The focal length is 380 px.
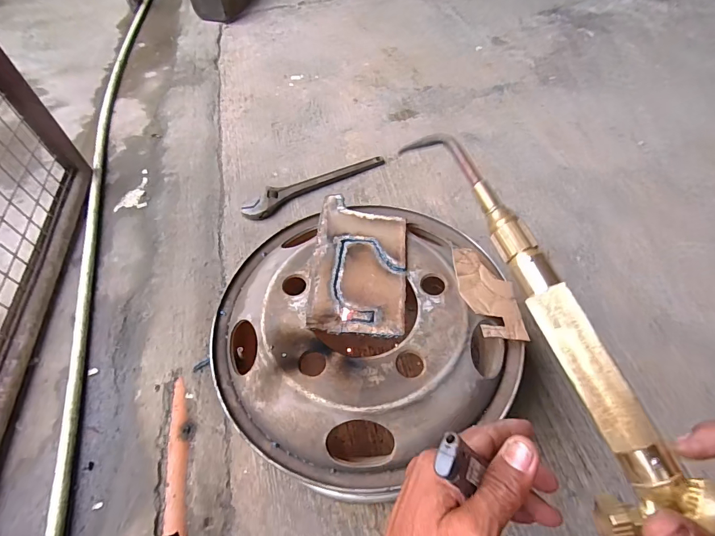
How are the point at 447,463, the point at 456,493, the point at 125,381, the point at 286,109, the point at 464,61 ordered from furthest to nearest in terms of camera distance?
the point at 464,61 → the point at 286,109 → the point at 125,381 → the point at 456,493 → the point at 447,463

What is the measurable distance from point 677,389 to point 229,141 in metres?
1.183

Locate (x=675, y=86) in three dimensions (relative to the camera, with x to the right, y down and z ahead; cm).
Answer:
(96.4, -55.1, 116.3)

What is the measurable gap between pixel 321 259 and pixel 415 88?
3.004ft

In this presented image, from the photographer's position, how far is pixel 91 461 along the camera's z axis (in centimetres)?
61.2

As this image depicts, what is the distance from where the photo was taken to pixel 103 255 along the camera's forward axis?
87.1cm

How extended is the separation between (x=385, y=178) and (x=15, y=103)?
83.2 centimetres

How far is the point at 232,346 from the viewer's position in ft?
1.773

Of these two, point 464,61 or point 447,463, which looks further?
point 464,61

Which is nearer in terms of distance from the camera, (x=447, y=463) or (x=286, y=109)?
(x=447, y=463)

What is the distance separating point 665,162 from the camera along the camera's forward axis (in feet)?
3.227

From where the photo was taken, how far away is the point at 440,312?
1.686ft

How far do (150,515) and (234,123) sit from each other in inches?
40.47

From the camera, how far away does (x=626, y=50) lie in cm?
131.2

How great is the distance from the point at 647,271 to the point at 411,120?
0.710 metres

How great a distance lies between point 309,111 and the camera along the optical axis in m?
1.191

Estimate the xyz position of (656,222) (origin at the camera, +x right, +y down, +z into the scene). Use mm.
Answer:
(683, -105, 877)

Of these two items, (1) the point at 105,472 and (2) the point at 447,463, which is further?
(1) the point at 105,472

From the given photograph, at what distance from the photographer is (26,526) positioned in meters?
0.565

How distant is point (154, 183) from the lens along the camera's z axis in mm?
1017

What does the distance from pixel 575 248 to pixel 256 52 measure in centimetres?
131.3

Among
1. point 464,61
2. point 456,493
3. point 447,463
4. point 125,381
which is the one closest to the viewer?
point 447,463

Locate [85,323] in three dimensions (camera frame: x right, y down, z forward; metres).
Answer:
(-0.535, 0.109, 0.755)
